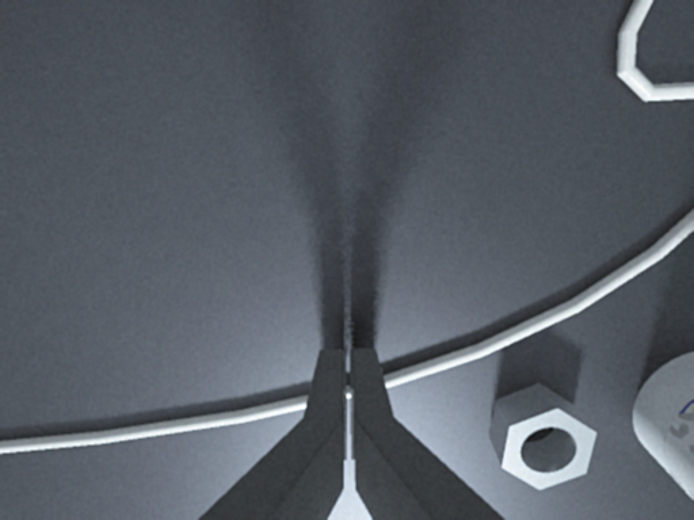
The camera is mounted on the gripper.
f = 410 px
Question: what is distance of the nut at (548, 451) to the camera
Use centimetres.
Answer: approx. 13.4 cm

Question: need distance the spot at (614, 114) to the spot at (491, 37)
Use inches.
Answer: approx. 1.6 in

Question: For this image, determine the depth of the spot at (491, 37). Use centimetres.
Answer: approx. 10.7 cm

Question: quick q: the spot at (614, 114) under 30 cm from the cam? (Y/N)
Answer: Y

